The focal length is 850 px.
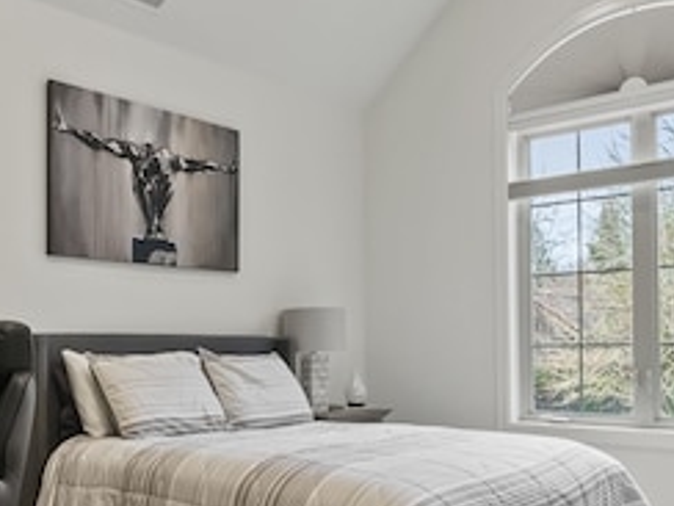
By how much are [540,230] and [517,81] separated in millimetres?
850

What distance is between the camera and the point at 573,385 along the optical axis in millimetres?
4799

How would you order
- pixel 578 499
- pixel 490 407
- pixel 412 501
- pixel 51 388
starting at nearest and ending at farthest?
pixel 412 501 → pixel 578 499 → pixel 51 388 → pixel 490 407

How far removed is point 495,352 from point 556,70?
161 centimetres

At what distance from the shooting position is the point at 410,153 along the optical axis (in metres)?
5.44

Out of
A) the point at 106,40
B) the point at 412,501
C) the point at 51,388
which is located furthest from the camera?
the point at 106,40

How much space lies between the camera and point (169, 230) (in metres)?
4.34

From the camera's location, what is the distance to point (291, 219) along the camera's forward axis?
5.11 meters

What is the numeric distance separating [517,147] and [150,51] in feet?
7.04

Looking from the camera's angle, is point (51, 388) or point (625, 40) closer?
point (51, 388)

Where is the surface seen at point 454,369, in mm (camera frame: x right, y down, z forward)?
(696, 710, 5082)

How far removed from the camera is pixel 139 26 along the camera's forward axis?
427 centimetres

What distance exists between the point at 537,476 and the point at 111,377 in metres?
1.77

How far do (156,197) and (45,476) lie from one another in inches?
60.7

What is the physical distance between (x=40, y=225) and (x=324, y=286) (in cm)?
200

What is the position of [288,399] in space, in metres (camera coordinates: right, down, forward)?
(-0.24, 0.72, 4.03)

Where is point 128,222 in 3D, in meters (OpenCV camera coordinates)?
(-1.03, -0.14, 4.15)

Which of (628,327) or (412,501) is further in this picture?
(628,327)

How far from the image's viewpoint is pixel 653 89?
457 cm

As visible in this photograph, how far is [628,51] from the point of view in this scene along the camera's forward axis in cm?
470

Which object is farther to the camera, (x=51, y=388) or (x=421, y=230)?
(x=421, y=230)

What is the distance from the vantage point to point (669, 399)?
177 inches

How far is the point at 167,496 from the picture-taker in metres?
2.83
